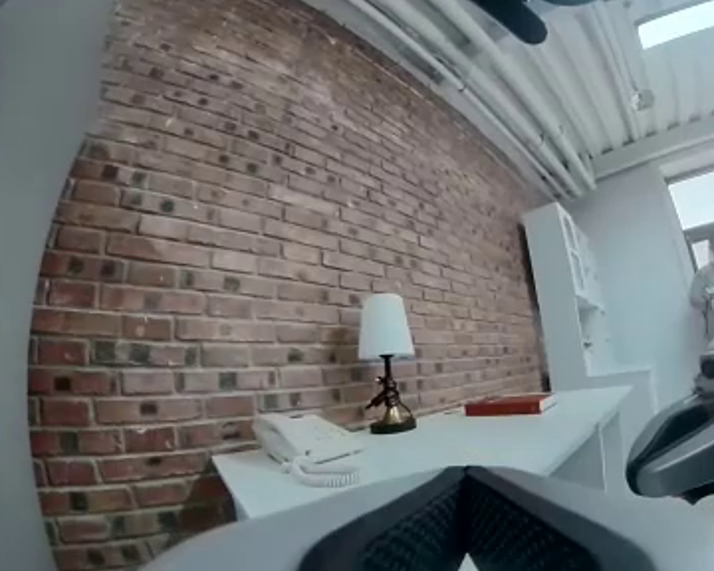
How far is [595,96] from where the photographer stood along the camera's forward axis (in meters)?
1.688

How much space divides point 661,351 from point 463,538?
3.082 meters

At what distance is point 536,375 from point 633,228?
1.951 m

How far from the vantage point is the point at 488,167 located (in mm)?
1728

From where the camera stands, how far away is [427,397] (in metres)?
1.038

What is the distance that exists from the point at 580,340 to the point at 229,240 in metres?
1.889

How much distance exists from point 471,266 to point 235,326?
3.473 ft

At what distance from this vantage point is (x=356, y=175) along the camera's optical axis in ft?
3.579

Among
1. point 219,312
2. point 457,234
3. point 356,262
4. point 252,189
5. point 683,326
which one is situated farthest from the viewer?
point 683,326

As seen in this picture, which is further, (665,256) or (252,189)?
(665,256)

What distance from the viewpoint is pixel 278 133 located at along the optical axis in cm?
95.9

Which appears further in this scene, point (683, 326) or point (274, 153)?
point (683, 326)

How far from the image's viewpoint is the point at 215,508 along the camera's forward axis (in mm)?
610

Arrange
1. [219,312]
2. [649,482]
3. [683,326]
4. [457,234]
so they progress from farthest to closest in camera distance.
[683,326], [457,234], [219,312], [649,482]

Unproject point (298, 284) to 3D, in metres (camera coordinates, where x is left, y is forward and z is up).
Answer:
(0.166, 0.887, 0.004)

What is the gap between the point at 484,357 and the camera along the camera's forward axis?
4.209 feet

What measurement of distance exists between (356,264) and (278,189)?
329 mm

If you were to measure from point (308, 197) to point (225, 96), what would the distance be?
0.412 m

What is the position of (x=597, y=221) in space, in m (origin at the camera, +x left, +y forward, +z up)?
(-2.313, 2.332, 0.734)

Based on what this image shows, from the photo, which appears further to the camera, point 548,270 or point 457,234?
point 548,270

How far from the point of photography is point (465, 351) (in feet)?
3.996

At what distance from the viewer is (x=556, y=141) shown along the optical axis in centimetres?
189.2

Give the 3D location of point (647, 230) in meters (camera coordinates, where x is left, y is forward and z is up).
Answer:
(-2.609, 1.933, 0.623)
